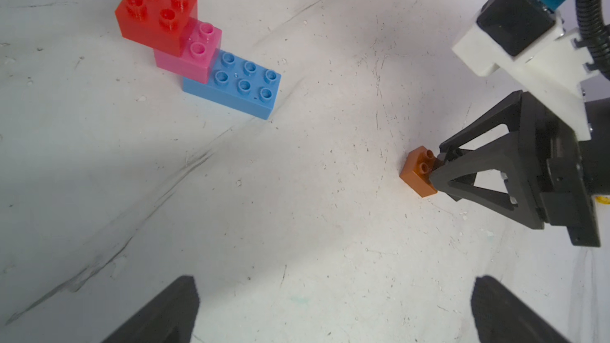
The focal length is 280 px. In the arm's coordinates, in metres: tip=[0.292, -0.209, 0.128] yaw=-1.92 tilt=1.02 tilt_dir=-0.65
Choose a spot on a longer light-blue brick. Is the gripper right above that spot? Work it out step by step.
Longer light-blue brick: pixel (239, 90)
Where the gripper would land: (264, 291)
Offset right in the image ≈ -0.039 m
Offset up in the image ≈ 0.120 m
Image right, in the arm's axes = (cos(yaw), sin(yaw)) = (cos(-1.92), sin(-1.92)) = (-0.342, -0.940)
Image up, in the arm's axes = (-sin(yaw), cos(yaw)) = (0.940, -0.342)
Move = offset right × image right + offset up × image up = -0.039 × (-0.342, -0.940) + 0.120 × (0.940, -0.342) = (0.126, -0.004) m
Goal = tip + move = (0.292, -0.209) + (0.126, -0.004) = (0.418, -0.213) m
Distance to move = √(0.126² + (-0.004)²) = 0.126 m
Lined up (within 0.02 m)? 0.126 ≥ 0.02, so no
